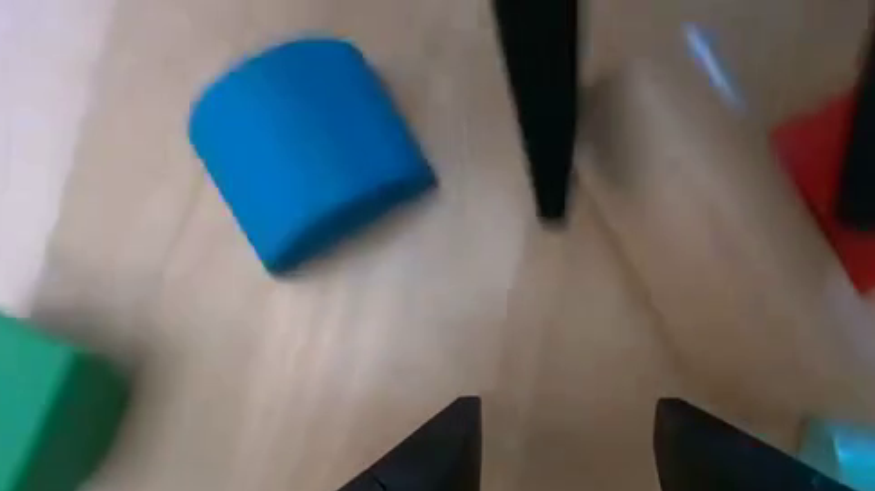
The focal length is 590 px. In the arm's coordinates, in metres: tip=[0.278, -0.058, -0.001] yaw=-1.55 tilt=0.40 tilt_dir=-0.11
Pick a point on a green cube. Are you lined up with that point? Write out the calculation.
Green cube: pixel (27, 396)
Spot straight below the gripper: (561, 428)
Offset right in the picture ≈ -0.090 m
Offset up in the picture ≈ 0.008 m
Picture right, in the arm's axes = (cos(yaw), sin(yaw)) = (cos(-1.55), sin(-1.55)) = (0.021, -1.000)
Picture up, in the arm's axes = (-sin(yaw), cos(yaw)) = (1.000, 0.021)
Move = offset right * picture right + offset up * picture up = -0.090 * (0.021, -1.000) + 0.008 * (1.000, 0.021) = (0.006, 0.090) m
Target = tip + move = (0.278, -0.058) + (0.006, 0.090) = (0.284, 0.032) m
Length of the move = sqrt(0.006^2 + 0.090^2) = 0.090 m
Lined up (within 0.02 m)? 0.090 >= 0.02, so no
